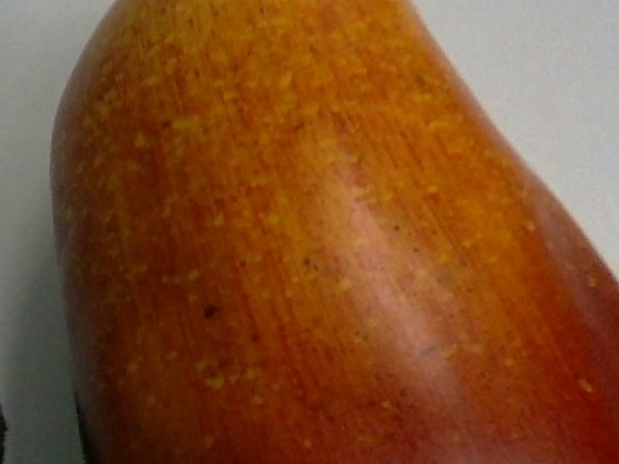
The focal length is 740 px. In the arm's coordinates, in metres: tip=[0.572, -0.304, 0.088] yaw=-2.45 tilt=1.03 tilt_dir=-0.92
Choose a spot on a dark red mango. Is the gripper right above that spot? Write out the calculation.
Dark red mango: pixel (358, 356)
Going straight down, the gripper lands at: (293, 409)
Offset right in the image ≈ 0.001 m
Offset up in the image ≈ -0.007 m (measured in the arm's xy plane; from this camera angle, the point appears above the landing spot)
Image right, in the arm's axes = (cos(yaw), sin(yaw)) = (cos(-2.45), sin(-2.45)) = (-0.770, -0.638)
Image up, in the arm's axes = (-sin(yaw), cos(yaw)) = (0.638, -0.770)
Move = offset right × image right + offset up × image up = 0.001 × (-0.770, -0.638) + (-0.007) × (0.638, -0.770) = (-0.005, 0.005) m
Goal = tip + move = (0.572, -0.304) + (-0.005, 0.005) = (0.567, -0.299) m
Distance to move = √((-0.005)² + 0.005²) = 0.007 m
Lined up (within 0.02 m)? 0.007 < 0.02, so yes
